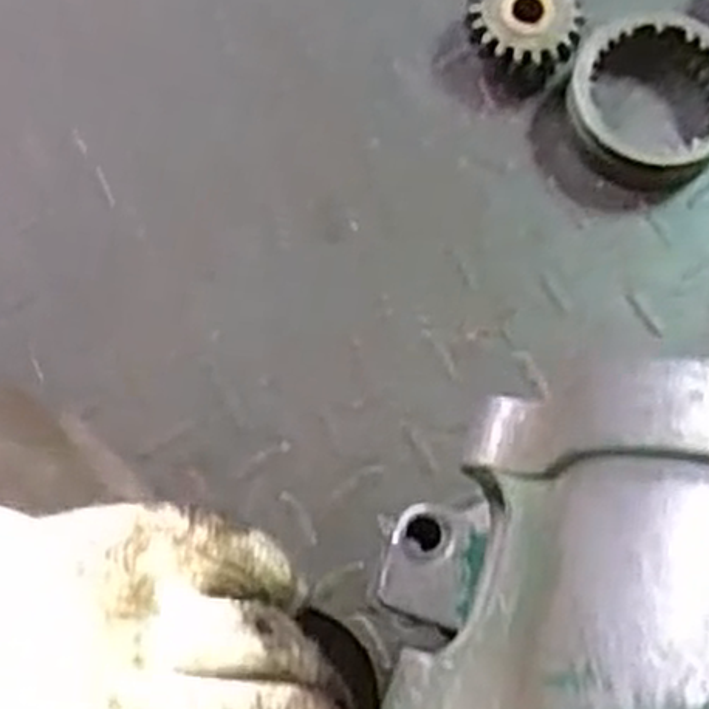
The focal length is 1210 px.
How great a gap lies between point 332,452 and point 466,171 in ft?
0.45

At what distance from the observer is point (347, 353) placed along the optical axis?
490 millimetres

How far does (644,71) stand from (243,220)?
0.579 feet

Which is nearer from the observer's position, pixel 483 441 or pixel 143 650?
pixel 143 650

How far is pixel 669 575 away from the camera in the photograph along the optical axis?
203mm

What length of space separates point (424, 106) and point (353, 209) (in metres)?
0.06

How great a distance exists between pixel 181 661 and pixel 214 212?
0.915 ft

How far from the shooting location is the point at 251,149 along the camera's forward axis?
51.0cm

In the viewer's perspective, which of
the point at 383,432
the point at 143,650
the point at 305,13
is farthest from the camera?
the point at 305,13

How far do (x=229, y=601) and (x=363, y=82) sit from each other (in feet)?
1.01

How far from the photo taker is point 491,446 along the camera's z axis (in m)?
0.27

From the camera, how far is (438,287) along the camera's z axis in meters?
0.51

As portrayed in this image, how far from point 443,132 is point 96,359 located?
0.570 ft

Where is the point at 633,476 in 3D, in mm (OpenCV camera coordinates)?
(49, 21, 215)

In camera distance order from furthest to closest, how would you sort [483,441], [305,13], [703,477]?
[305,13] → [483,441] → [703,477]

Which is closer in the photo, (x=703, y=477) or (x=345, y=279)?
(x=703, y=477)

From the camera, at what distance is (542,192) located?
0.52 meters

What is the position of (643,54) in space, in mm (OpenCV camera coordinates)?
(118, -122, 520)

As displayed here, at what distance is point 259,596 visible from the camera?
0.28 meters

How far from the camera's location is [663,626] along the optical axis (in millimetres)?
200

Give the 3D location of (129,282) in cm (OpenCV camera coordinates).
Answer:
(-9.2, -2.9, 49.9)

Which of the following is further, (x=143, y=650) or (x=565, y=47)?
(x=565, y=47)

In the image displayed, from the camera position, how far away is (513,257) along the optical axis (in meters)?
0.52
